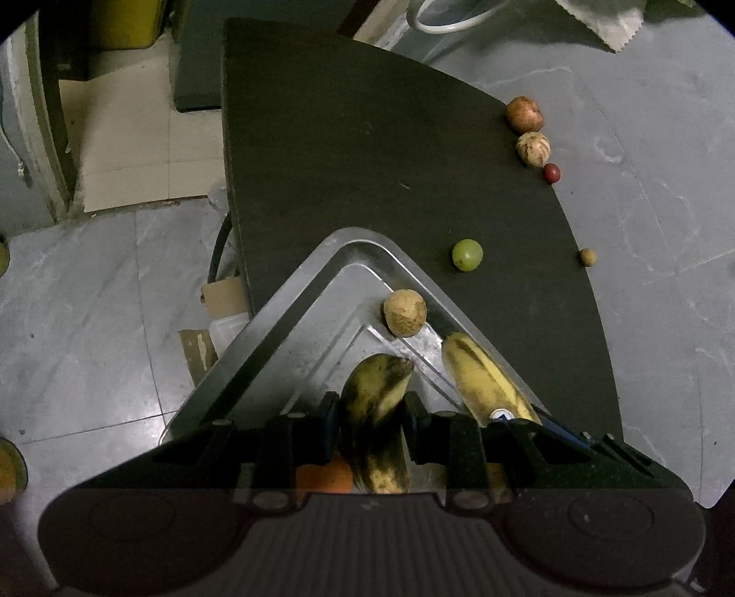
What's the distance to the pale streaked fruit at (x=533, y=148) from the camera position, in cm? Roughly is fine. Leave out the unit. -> 39
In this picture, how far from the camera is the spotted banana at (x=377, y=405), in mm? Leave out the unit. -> 132
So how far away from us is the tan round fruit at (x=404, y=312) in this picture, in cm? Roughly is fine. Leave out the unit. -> 21
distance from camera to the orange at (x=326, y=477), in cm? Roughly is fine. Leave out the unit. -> 15
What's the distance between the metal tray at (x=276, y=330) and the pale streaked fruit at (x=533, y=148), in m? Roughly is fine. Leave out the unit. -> 0.42
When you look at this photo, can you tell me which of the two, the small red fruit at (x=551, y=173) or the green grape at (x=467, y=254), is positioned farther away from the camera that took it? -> small red fruit
